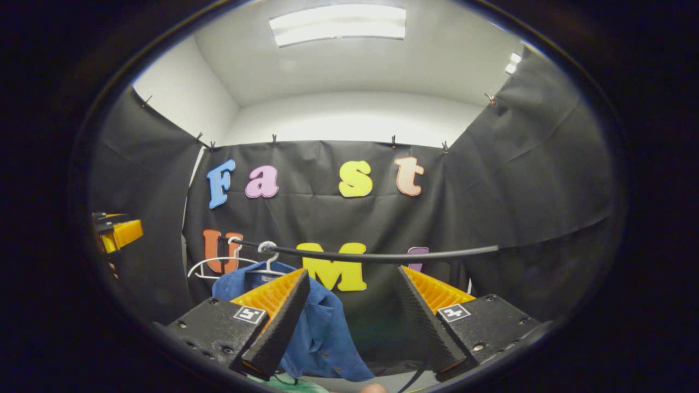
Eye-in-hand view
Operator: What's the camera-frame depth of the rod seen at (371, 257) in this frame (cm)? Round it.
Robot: 28 centimetres
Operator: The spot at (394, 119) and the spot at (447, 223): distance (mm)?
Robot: 1465 millimetres
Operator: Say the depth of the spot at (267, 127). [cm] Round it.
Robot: 167 centimetres
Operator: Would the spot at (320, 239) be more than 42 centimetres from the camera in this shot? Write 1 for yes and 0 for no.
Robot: 1
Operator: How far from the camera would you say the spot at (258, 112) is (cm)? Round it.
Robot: 177 centimetres
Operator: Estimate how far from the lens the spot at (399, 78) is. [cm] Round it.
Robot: 173 centimetres
